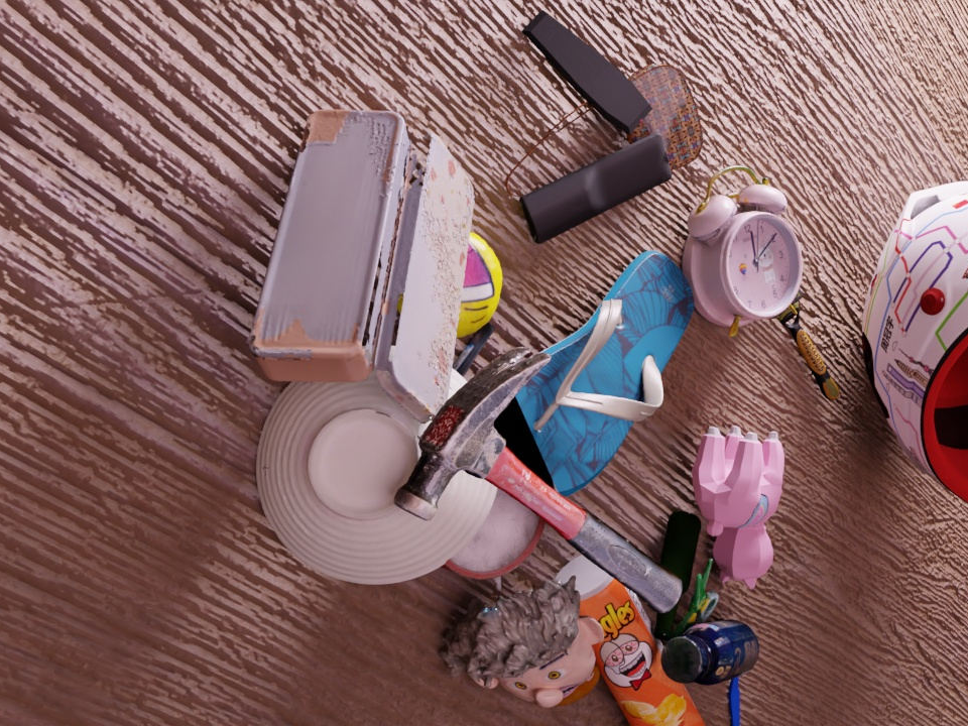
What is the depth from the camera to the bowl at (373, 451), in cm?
65.2
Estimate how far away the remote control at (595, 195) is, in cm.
79.9
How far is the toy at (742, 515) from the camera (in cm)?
90.0
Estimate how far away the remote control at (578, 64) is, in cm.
78.6
